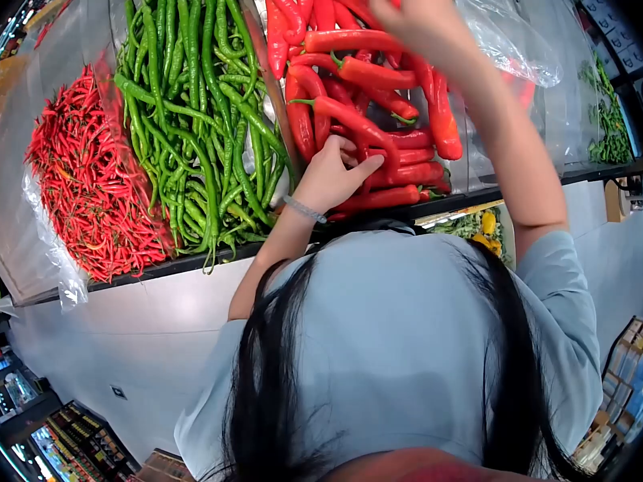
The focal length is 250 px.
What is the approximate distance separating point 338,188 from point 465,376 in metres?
0.24

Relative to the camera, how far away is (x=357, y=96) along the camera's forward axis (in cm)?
35.1

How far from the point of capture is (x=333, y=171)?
298 mm

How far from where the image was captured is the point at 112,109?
0.978ft

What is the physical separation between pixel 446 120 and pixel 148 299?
202.9 cm

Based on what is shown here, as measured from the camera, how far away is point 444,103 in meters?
0.30

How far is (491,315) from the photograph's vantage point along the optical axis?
148 mm

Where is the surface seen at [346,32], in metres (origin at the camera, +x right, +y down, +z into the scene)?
(0.038, -0.295, 0.256)

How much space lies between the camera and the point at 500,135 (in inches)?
6.60

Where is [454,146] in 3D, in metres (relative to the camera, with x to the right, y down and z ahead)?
(0.209, -0.148, 0.327)

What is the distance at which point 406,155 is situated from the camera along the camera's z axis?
1.202 ft

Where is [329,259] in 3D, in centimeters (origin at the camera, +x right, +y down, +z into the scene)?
(0.8, 1.8, 23.9)

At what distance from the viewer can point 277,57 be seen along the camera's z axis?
0.963 ft

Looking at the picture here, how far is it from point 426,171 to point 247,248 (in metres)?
0.34

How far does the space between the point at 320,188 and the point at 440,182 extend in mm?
268

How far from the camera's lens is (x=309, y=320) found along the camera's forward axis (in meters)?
0.19
